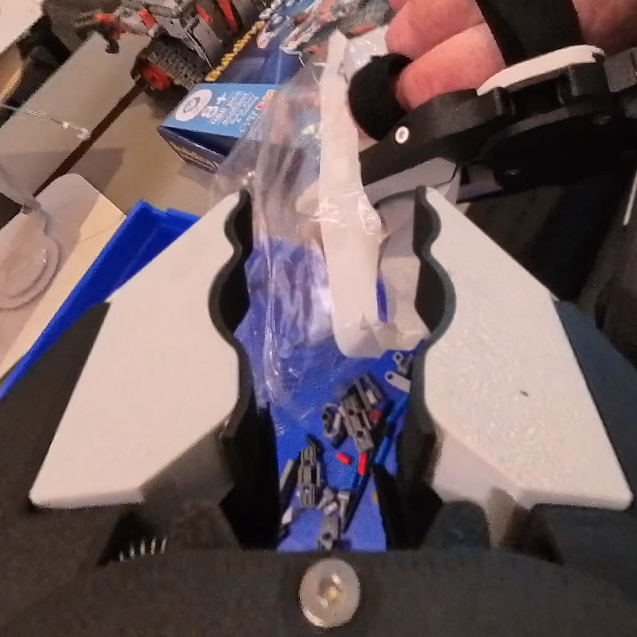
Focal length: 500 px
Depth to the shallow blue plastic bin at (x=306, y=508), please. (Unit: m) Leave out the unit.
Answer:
0.351
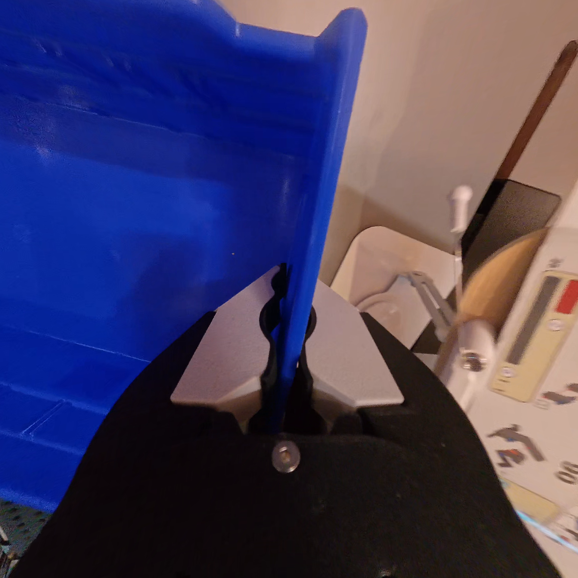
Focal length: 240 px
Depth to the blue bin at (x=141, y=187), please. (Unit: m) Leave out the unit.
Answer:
0.158
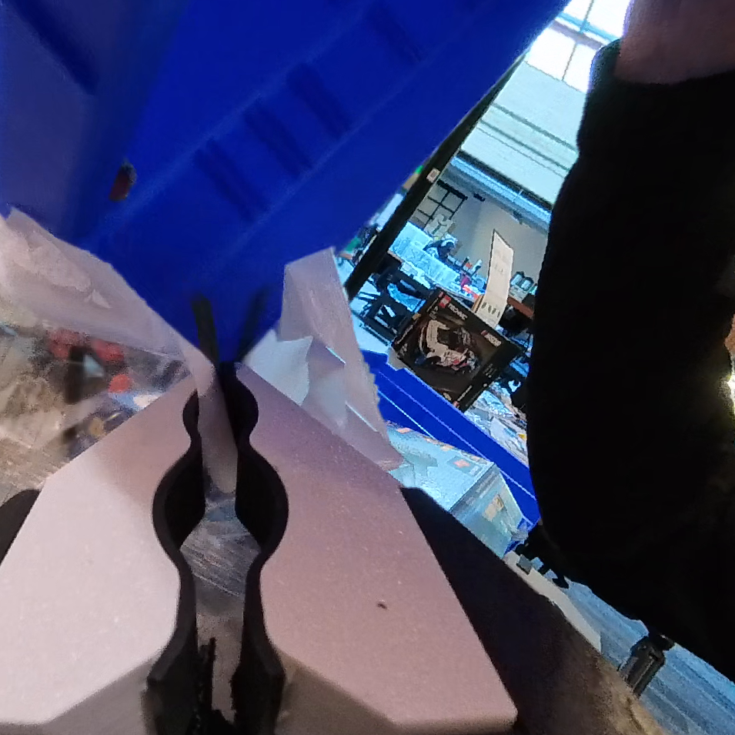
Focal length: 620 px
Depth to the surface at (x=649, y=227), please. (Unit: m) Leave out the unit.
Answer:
0.344
